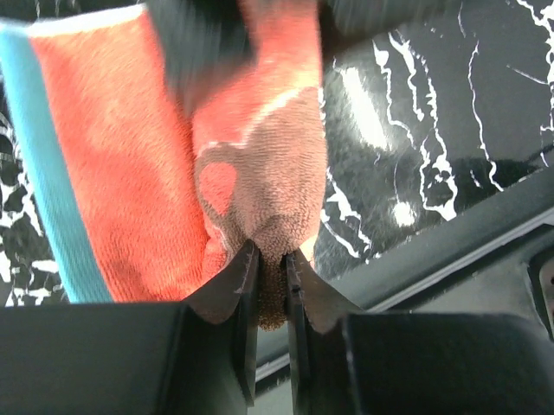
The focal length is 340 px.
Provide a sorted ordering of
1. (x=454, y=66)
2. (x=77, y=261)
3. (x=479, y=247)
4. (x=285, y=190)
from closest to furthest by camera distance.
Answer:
(x=285, y=190)
(x=77, y=261)
(x=454, y=66)
(x=479, y=247)

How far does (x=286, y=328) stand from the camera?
0.645 ft

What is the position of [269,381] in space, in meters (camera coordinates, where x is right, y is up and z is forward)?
(-0.005, -0.102, 0.200)

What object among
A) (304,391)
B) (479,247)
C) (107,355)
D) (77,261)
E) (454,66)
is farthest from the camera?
(479,247)

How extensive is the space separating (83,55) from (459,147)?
197 mm

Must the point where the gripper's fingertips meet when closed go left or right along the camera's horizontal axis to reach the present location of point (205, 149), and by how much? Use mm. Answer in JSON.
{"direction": "left", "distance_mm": 25}

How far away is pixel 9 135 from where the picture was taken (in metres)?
0.148

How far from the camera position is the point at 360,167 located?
0.609 feet

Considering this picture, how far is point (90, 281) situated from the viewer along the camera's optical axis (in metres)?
0.147

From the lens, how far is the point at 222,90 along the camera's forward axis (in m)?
0.119

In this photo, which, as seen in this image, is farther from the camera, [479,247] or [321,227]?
[479,247]

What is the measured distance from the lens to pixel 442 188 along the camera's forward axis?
0.199 m

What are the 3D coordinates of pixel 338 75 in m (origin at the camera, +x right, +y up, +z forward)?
(0.031, 0.070, 0.174)

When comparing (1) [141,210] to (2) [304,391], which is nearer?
(2) [304,391]

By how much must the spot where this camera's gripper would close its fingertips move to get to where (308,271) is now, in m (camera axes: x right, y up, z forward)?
(0.012, 0.000, -0.041)

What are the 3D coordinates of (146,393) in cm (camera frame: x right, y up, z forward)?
(-1.2, -1.7, 3.1)

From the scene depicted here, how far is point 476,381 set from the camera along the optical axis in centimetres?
3.0

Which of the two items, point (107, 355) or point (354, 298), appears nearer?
point (107, 355)

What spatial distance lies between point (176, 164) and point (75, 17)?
77 mm

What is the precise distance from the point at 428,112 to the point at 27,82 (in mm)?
192

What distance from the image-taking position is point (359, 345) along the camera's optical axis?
0.033m

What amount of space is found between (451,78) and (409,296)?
13.2 cm

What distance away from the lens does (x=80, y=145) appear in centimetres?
13.5

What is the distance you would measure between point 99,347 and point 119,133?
12.7 cm

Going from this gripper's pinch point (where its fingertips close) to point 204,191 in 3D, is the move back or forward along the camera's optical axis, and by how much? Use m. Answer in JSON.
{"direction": "back", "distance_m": 0.020}

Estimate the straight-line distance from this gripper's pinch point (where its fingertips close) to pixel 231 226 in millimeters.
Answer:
28
